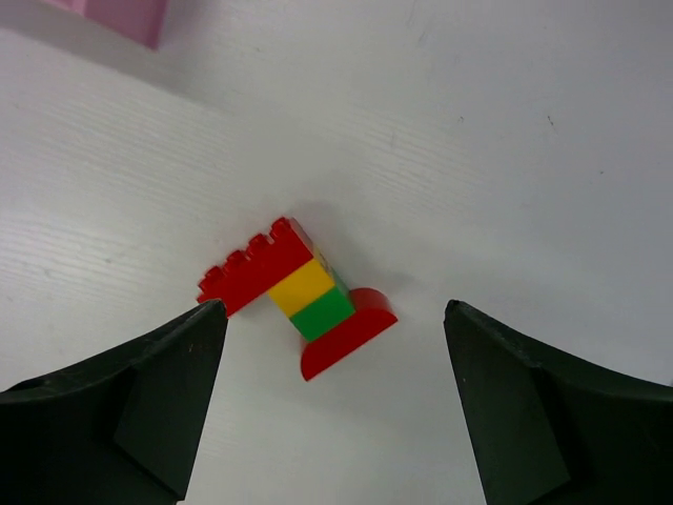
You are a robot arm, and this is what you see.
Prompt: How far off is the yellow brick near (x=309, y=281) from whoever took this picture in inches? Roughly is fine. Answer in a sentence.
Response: The yellow brick near (x=309, y=281) sits about 9 inches away.

